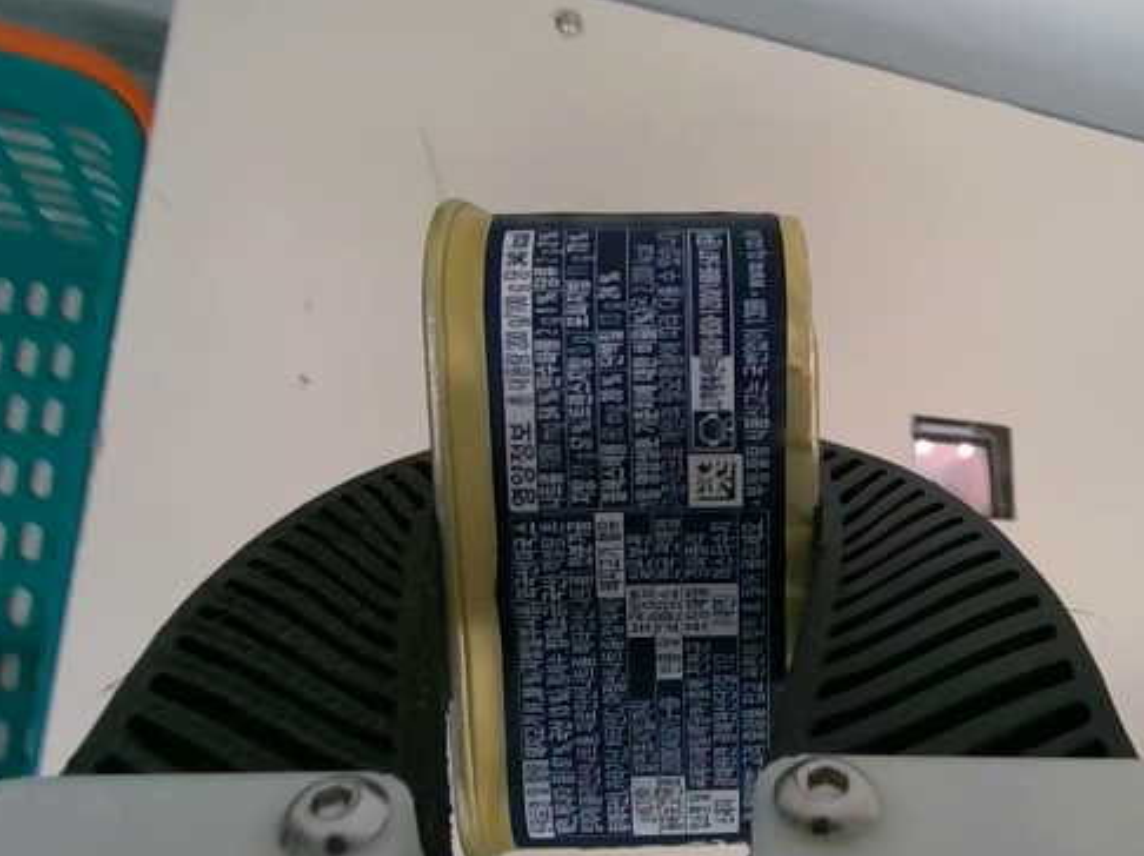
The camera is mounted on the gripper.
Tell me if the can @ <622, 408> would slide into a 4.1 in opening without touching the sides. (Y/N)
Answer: Y.
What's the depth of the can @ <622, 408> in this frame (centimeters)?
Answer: 11.3 cm.
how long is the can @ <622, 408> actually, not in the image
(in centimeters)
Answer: 8.2 cm.
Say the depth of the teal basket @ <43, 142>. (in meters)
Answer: 0.470 m.
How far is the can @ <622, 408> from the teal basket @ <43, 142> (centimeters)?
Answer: 50.9 cm.
